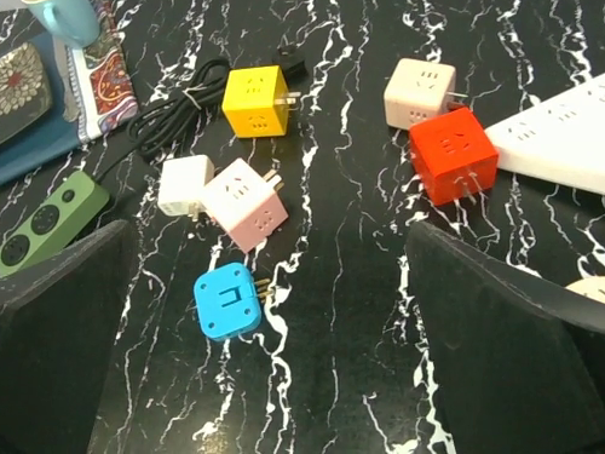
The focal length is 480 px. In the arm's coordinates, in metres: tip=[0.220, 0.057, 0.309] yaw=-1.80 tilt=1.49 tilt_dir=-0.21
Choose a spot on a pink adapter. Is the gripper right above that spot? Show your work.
Pink adapter: pixel (238, 199)
Where the gripper would land: (370, 394)
Gap right in the picture ≈ -0.098 m
Gap up in the picture ≈ 0.166 m
Picture right, in the arm's axes = (cos(yaw), sin(yaw)) = (cos(-1.80), sin(-1.80)) = (-0.227, -0.974)
Picture up, in the arm's axes = (-sin(yaw), cos(yaw)) = (0.974, -0.227)
Move = gap right * picture right + gap up * picture up = -0.098 * (-0.227, -0.974) + 0.166 * (0.974, -0.227) = (0.184, 0.058) m
New position = tip + move = (0.220, 0.057) + (0.184, 0.058) = (0.404, 0.115) m
Length of the move = sqrt(0.184^2 + 0.058^2) = 0.193 m
Lined up (within 0.02 m)? 0.193 >= 0.02, so no
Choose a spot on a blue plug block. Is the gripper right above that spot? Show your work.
Blue plug block: pixel (225, 291)
Where the gripper would land: (370, 394)
Gap right in the picture ≈ -0.125 m
Gap up in the picture ≈ 0.094 m
Picture right, in the arm's axes = (cos(yaw), sin(yaw)) = (cos(-1.80), sin(-1.80)) = (-0.227, -0.974)
Picture up, in the arm's axes = (-sin(yaw), cos(yaw)) = (0.974, -0.227)
Move = gap right * picture right + gap up * picture up = -0.125 * (-0.227, -0.974) + 0.094 * (0.974, -0.227) = (0.120, 0.100) m
New position = tip + move = (0.220, 0.057) + (0.120, 0.100) = (0.340, 0.157) m
Length of the move = sqrt(0.120^2 + 0.100^2) = 0.156 m
Lined up (within 0.02 m)? 0.156 >= 0.02, so no
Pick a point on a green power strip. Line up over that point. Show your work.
Green power strip: pixel (50, 229)
Where the gripper would land: (370, 394)
Gap right in the picture ≈ -0.323 m
Gap up in the picture ≈ 0.175 m
Picture right, in the arm's axes = (cos(yaw), sin(yaw)) = (cos(-1.80), sin(-1.80)) = (-0.227, -0.974)
Picture up, in the arm's axes = (-sin(yaw), cos(yaw)) = (0.974, -0.227)
Move = gap right * picture right + gap up * picture up = -0.323 * (-0.227, -0.974) + 0.175 * (0.974, -0.227) = (0.244, 0.275) m
New position = tip + move = (0.220, 0.057) + (0.244, 0.275) = (0.464, 0.332) m
Length of the move = sqrt(0.244^2 + 0.275^2) = 0.368 m
Lined up already (within 0.02 m)? 0.368 >= 0.02, so no
